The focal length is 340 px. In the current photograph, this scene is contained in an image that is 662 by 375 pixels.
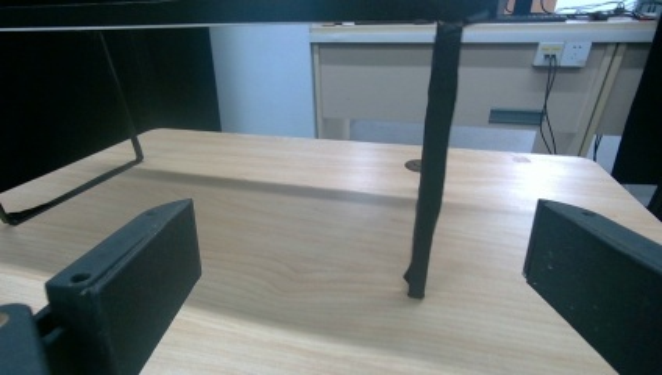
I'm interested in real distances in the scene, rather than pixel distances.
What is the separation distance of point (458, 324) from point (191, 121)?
5.552ft

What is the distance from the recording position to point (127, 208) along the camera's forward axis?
37.6 cm

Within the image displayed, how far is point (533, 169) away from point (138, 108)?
1.564 meters

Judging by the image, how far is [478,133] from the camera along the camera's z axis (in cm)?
163.7

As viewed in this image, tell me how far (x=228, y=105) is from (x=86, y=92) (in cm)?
69.4

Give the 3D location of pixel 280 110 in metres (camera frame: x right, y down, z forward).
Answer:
(-0.265, -0.408, 1.799)

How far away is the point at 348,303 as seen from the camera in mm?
248

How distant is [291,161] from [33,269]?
0.305 metres

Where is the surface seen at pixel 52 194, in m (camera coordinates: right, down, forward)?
(-0.340, 0.009, 0.411)

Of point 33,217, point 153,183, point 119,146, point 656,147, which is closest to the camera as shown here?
point 33,217

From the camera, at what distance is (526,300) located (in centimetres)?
25.2

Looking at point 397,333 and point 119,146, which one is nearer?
point 397,333

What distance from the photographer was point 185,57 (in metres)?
1.524

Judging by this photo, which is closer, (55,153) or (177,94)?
(55,153)

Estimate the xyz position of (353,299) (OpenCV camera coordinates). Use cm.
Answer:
(1.7, 8.3, 25.2)

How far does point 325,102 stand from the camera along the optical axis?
1.710 metres

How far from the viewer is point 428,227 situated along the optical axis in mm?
231

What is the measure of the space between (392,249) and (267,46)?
1.565 meters

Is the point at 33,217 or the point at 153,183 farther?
the point at 153,183

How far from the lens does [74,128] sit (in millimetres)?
1235

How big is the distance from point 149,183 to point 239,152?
142 millimetres

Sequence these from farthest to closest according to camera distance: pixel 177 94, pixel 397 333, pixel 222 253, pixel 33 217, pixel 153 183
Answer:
pixel 177 94 > pixel 153 183 > pixel 33 217 > pixel 222 253 > pixel 397 333

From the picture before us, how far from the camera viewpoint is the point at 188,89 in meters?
1.597
